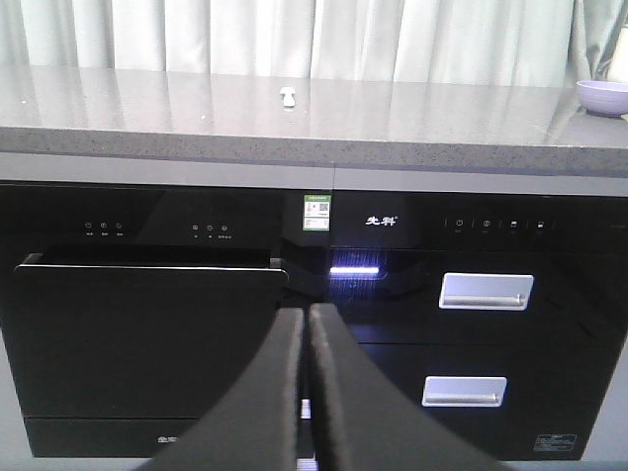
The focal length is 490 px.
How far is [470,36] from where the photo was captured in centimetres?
132.1

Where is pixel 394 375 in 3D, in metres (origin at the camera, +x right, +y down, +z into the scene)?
(0.158, 0.277, 1.002)

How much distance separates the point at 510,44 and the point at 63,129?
3.729 feet

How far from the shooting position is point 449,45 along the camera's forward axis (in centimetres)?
133.2

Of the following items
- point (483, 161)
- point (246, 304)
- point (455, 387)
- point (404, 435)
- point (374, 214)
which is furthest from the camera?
point (455, 387)

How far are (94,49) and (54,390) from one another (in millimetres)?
868

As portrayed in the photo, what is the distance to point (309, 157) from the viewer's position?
77.9 centimetres

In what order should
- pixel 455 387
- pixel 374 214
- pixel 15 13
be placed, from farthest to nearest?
pixel 15 13 > pixel 455 387 > pixel 374 214

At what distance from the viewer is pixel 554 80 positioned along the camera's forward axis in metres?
1.374

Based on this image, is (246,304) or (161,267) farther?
(246,304)

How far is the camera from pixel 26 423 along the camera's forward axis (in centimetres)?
99.8

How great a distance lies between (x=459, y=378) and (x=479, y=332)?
0.114 meters

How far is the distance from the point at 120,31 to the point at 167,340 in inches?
32.98

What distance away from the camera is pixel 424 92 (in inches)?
47.52

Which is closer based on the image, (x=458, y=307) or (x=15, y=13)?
(x=458, y=307)

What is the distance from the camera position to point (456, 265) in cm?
89.5

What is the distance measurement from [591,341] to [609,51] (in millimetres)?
819

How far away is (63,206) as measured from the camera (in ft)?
2.628

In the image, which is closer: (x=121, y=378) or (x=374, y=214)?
(x=374, y=214)

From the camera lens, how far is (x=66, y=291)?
2.831 ft

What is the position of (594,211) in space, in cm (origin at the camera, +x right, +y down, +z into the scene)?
(47.5, -4.2, 85.9)

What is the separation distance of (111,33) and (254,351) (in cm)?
93.3

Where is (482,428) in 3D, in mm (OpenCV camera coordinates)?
(353, 407, 1080)
